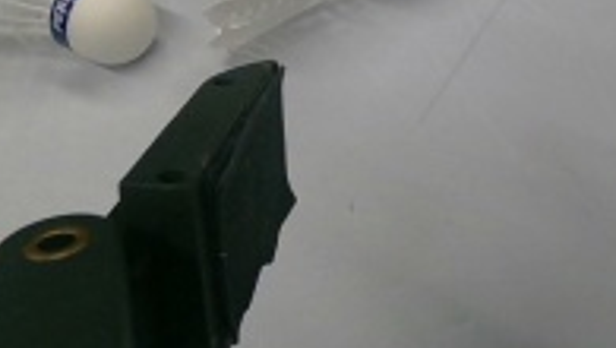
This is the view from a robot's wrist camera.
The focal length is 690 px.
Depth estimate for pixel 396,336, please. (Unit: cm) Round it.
14
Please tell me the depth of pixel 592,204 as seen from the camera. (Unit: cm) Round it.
15
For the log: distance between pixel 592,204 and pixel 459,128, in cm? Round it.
4
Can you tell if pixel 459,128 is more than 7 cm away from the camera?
Yes.
